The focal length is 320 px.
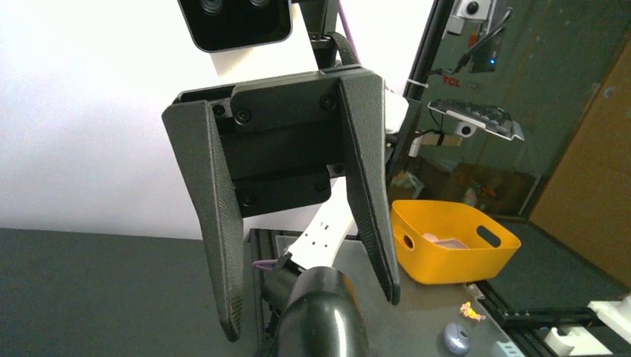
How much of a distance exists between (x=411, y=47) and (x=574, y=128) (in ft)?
10.60

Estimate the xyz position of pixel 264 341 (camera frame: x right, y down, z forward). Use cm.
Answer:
(-8.4, 25.1, 50.3)

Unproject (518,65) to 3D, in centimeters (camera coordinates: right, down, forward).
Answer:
(165.2, -95.9, 264.4)

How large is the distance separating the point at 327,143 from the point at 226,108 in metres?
0.05

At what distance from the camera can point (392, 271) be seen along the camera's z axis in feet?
0.37

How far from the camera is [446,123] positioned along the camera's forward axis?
2.578 feet

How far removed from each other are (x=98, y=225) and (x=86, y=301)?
21.9 cm

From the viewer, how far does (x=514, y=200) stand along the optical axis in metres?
3.38

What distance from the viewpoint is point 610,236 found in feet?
8.60

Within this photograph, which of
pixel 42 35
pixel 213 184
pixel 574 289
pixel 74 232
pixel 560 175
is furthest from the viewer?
pixel 560 175

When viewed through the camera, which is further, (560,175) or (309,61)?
(560,175)

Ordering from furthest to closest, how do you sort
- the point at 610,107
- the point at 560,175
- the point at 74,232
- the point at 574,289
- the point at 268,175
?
1. the point at 560,175
2. the point at 610,107
3. the point at 574,289
4. the point at 74,232
5. the point at 268,175

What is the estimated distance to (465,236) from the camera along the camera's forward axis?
935 millimetres

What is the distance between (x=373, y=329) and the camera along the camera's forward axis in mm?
586

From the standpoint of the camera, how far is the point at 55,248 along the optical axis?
58.5 centimetres

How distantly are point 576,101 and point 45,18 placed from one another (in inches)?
143.85

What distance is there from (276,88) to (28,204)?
0.74m

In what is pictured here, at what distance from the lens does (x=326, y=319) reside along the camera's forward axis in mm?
75

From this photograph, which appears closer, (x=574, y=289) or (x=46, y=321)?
(x=46, y=321)

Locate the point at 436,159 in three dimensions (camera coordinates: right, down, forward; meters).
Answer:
(1.113, -0.204, 3.039)

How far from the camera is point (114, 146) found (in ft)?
2.01

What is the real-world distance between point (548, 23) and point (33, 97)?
10.607 ft

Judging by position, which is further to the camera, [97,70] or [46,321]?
[97,70]
